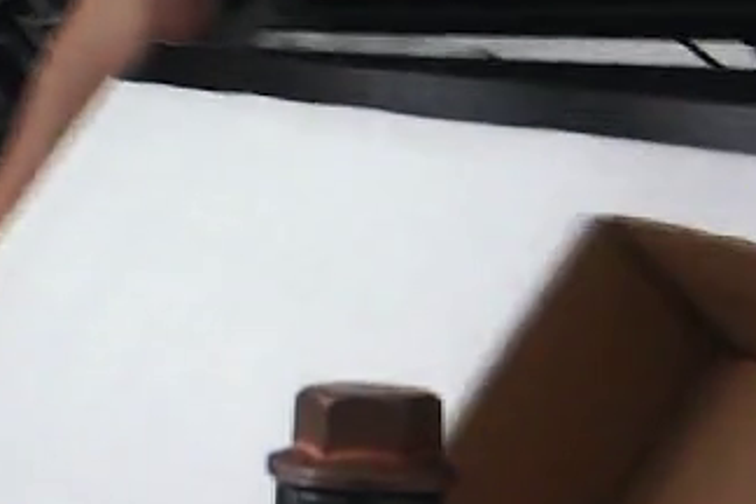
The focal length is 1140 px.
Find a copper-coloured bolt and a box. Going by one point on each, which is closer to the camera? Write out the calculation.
Copper-coloured bolt: pixel (362, 437), depth ≈ 10.8 cm
Box: pixel (703, 449), depth ≈ 25.9 cm
Comparison: 10.8 < 25.9
Answer: copper-coloured bolt
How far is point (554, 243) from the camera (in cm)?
33.9
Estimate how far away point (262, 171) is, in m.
0.510
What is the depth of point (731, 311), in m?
0.250
